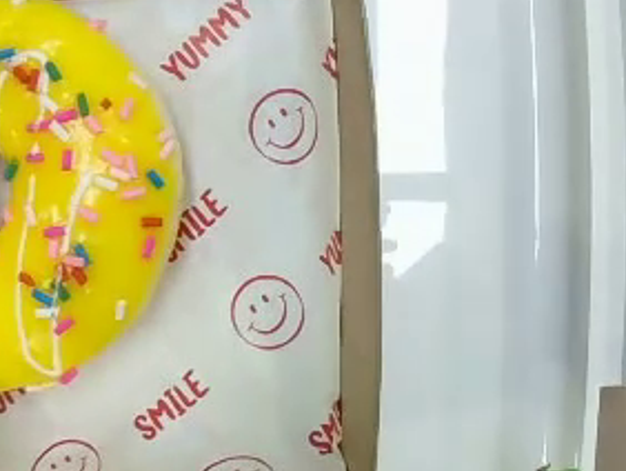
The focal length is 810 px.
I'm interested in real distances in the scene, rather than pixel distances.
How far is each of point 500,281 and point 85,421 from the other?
0.357 ft

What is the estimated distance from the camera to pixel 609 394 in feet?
0.636

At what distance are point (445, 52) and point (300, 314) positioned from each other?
7.1cm

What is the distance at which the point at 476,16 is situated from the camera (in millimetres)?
184

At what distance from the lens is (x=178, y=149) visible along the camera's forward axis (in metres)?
0.175

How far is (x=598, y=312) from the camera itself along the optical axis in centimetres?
16.8

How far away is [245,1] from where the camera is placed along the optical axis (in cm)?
18.8

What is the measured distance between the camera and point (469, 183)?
0.187 meters

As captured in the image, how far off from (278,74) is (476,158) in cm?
5.1

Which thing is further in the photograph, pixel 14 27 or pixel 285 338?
pixel 285 338

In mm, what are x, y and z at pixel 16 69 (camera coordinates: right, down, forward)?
(-62, -35, 160)

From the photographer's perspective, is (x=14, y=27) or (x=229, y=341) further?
(x=229, y=341)

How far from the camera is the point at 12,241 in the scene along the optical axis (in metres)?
0.162

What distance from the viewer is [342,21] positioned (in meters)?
0.177

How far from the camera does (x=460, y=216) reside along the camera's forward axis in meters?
0.188

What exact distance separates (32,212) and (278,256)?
0.059 metres

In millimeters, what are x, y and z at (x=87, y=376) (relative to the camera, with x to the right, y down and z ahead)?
(-57, 35, 195)

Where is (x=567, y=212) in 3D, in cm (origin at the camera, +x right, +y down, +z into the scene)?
(5.8, -0.5, 17.7)

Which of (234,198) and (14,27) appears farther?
(234,198)

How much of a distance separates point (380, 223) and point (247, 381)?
0.050m
